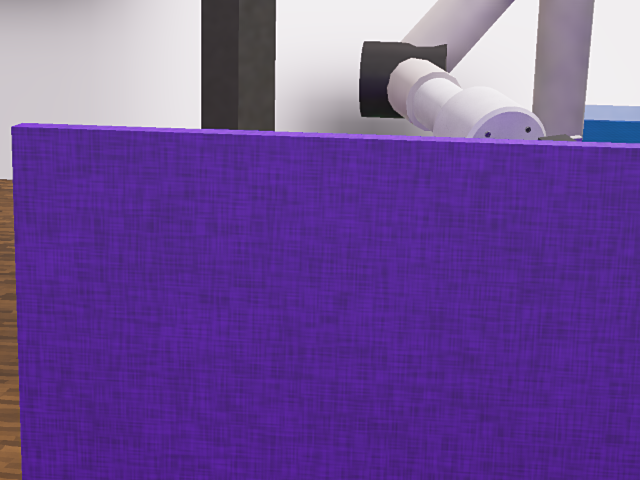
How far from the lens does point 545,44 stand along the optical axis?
1.26 metres

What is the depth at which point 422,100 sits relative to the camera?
1.07 meters

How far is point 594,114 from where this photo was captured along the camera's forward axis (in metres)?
4.48

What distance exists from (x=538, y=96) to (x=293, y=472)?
643 mm

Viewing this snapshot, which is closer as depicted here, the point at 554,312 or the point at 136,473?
the point at 554,312

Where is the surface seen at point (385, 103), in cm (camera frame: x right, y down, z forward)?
(5.9, -12.3, 113.8)

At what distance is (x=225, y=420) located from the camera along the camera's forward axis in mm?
772

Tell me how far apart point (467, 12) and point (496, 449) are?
51.1 centimetres

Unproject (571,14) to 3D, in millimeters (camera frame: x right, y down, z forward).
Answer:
(245, -220, 1232)

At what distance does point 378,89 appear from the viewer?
113.1 centimetres

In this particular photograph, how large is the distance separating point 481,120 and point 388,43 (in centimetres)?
21.3

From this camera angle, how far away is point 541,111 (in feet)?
4.26

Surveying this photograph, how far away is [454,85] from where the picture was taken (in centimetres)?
107.0

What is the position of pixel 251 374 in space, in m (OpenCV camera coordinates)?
(-0.041, 0.081, 0.764)

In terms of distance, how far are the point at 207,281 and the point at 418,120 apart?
1.288 ft

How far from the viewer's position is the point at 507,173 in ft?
2.37

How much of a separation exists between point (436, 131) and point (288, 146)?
30.1 cm

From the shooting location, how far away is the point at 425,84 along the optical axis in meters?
1.08

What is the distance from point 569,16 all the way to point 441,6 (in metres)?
0.16
